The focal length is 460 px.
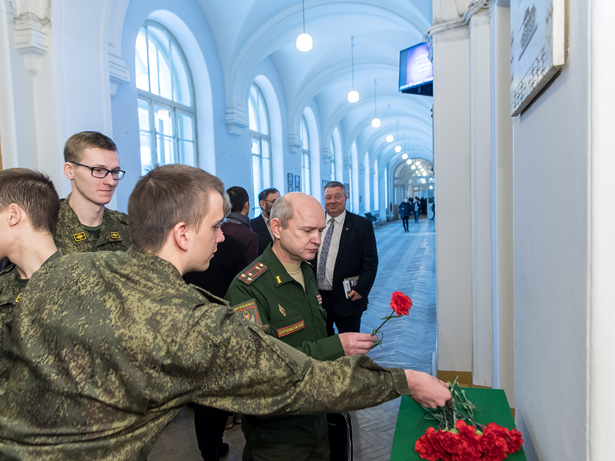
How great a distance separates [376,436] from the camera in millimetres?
3322

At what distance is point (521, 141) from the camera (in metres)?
1.81

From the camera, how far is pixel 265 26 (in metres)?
9.69

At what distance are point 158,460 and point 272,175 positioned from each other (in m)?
11.1

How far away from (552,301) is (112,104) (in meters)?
6.28

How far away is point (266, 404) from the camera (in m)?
1.12

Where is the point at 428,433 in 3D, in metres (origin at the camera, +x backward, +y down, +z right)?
(-1.44, 0.64, 0.38)

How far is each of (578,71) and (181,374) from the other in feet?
3.60

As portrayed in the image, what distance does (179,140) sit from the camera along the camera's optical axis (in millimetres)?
9027

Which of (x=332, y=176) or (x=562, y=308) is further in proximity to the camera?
(x=332, y=176)

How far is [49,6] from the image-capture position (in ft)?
15.8

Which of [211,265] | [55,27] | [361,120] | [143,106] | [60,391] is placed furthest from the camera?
[361,120]

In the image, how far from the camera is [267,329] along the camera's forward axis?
1.37m

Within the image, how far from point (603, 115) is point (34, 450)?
139cm

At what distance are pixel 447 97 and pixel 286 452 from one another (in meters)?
3.30

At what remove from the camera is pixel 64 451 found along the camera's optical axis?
103 cm

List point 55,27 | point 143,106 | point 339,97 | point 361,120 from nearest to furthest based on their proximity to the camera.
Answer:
point 55,27 < point 143,106 < point 339,97 < point 361,120

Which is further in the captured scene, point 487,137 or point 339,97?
point 339,97

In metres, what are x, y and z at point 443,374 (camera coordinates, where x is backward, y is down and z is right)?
(-4.22, 1.32, 1.25)

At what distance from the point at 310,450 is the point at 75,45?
5203 millimetres

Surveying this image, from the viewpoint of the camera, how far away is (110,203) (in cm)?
554

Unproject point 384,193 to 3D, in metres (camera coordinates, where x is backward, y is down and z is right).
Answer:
(-34.57, -2.75, 5.75)

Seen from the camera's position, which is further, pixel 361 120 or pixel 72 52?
pixel 361 120
